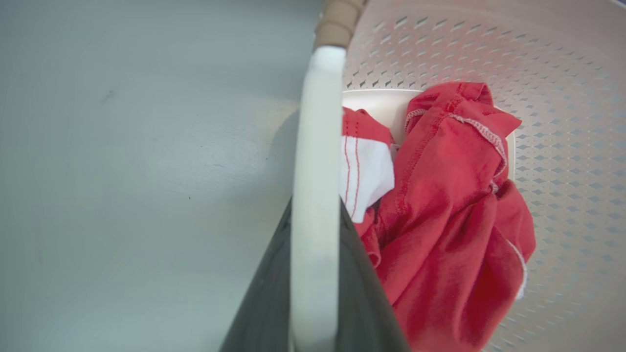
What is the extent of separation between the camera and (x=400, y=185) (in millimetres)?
141

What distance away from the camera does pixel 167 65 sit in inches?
7.26

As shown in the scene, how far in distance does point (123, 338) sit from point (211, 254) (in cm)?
10.0

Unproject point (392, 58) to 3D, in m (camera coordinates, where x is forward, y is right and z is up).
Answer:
(0.165, 0.054, 0.090)

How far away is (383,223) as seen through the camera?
14.0 centimetres

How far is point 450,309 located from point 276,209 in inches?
5.67

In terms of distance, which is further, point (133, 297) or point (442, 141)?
point (133, 297)

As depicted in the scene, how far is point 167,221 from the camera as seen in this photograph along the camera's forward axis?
19.3 cm

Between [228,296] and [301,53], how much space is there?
0.728 ft

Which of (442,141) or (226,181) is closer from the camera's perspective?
(442,141)

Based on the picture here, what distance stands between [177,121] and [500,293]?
0.242m

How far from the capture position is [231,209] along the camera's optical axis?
0.204 metres

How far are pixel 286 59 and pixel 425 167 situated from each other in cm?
14.9

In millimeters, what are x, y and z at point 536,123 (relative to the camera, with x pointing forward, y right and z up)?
(222, 213, 62)

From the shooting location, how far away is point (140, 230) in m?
0.188

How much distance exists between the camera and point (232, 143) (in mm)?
202

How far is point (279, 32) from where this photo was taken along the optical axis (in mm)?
203

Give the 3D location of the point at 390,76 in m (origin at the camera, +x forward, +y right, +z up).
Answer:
(0.185, 0.059, 0.087)

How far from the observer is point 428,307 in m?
0.123

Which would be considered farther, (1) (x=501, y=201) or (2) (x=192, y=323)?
(2) (x=192, y=323)

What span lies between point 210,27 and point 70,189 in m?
0.167
